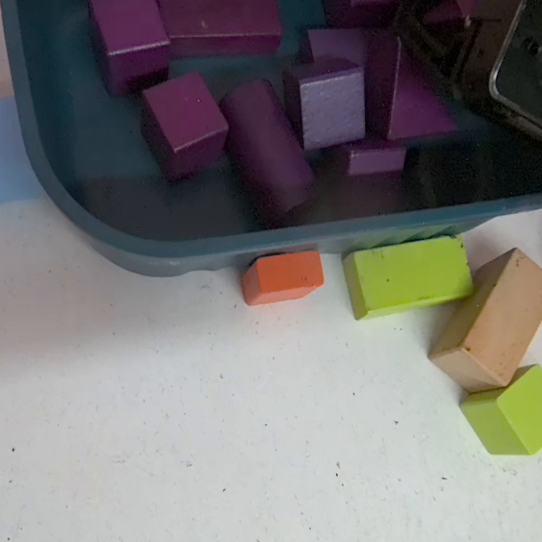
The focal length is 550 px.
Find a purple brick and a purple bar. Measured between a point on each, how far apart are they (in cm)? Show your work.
Purple brick: at (127, 25), depth ≈ 23.8 cm
Purple bar: at (221, 15), depth ≈ 26.5 cm
Gap across the image ≈ 4.4 cm
Depth gap = 26.5 - 23.8 = 2.7 cm
Straight-line distance = sqrt(gap across the image^2 + depth gap^2) = sqrt(4.4^2 + 2.7^2) = 5.2 cm
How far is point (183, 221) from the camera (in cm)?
25.9
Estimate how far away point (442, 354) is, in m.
0.27
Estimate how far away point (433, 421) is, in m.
0.27
